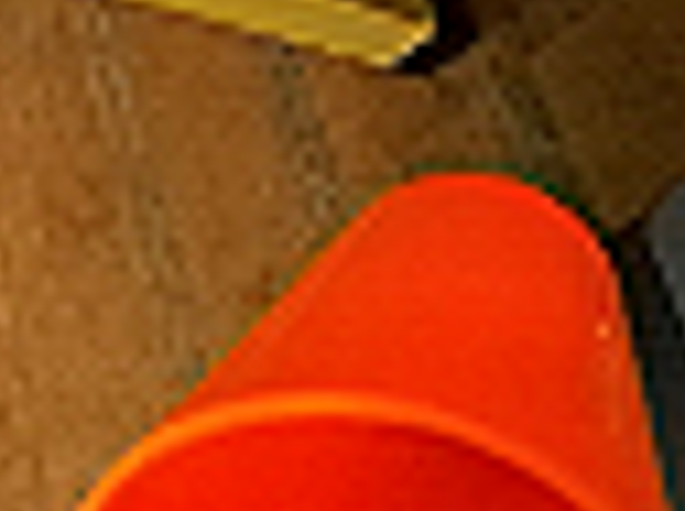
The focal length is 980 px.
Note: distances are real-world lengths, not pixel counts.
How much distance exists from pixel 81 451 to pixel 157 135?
0.47 m

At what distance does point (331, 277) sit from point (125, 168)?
4.371 feet

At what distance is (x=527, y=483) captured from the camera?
19.1cm

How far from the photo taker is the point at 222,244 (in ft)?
4.30

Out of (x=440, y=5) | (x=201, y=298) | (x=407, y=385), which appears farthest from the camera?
(x=201, y=298)

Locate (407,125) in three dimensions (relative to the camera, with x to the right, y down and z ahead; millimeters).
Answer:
(73, -144, 1078)

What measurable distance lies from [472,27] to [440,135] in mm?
121

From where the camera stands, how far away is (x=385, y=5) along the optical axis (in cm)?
91.7

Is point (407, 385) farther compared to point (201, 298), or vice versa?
point (201, 298)

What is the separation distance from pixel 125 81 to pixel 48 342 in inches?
16.67

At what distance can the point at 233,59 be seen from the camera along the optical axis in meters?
1.31

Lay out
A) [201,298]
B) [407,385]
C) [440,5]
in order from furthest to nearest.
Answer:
[201,298] > [440,5] > [407,385]

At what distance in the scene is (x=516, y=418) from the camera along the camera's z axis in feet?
0.46

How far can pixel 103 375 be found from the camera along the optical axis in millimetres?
1501

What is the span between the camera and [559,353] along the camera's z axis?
6.61 inches

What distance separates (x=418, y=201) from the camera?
223 millimetres

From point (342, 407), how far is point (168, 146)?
1305mm

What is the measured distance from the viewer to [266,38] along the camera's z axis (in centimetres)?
126.5

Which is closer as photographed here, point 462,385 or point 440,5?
point 462,385

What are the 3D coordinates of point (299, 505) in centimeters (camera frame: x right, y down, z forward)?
(-0.7, 4.7, 19.5)

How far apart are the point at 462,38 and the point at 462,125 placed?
0.309 feet

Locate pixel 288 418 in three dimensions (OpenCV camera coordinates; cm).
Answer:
(-0.7, 2.4, 14.9)
